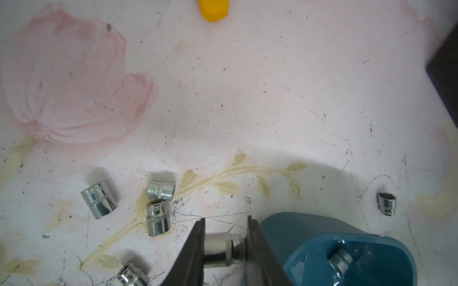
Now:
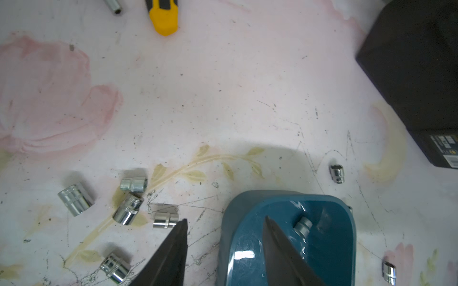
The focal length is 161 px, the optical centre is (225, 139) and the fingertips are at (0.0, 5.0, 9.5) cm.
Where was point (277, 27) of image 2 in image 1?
[339, 22]
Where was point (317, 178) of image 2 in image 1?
[362, 206]
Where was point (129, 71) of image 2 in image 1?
[168, 60]
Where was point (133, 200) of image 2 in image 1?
[159, 207]
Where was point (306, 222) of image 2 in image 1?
[345, 256]
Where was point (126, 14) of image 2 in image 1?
out of view
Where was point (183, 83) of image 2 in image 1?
[225, 79]
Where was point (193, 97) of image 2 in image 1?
[234, 97]
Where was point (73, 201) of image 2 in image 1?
[97, 202]
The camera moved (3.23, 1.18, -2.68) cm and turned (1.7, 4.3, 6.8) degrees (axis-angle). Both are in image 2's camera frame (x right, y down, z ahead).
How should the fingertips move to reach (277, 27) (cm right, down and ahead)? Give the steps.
Match in image 1: (339, 22)
Lens distortion: small
Without the rotation = (339, 22) rotated by (-1.7, -4.3, -6.8) degrees = (307, 23)
Shift in x = 307 - 277 = 30 px
Pixels from centre = 307 - 225 = 82 px
Depth = (focal length · move right - pixels from centre · move ahead) / shift = (161 · 3.23 - 82 · (-2.68)) / 30 = (520.03 - (-219.76)) / 30 = 739.79 / 30 = 24.7 cm
Right of the camera ≈ 8.0 cm
Down from the camera ≈ -16.1 cm
Offset = (right, down, depth) - fingertips = (8.0, -16.1, 24.7) - (0.0, 5.0, 9.5) = (8.0, -21.1, 15.2) cm
If I closed now, would that point be between the fingertips? no
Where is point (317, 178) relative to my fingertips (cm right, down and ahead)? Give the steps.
Match in image 1: (362, 206)
Lens distortion: small
Without the rotation = (362, 206) rotated by (-1.7, -4.3, -6.8) degrees = (350, 192)
Shift in x = 350 - 317 = 33 px
Pixels from centre = 350 - 225 = 125 px
Depth = (focal length · move right - pixels from centre · move ahead) / shift = (161 · 3.23 - 125 · (-2.68)) / 33 = (520.03 - (-335)) / 33 = 855.03 / 33 = 25.9 cm
Right of the camera ≈ 14.8 cm
Down from the camera ≈ 6.0 cm
Offset = (right, down, depth) - fingertips = (14.8, 6.0, 25.9) - (0.0, 5.0, 9.5) = (14.8, 1.0, 16.4) cm
If I closed now, would that point be between the fingertips? no
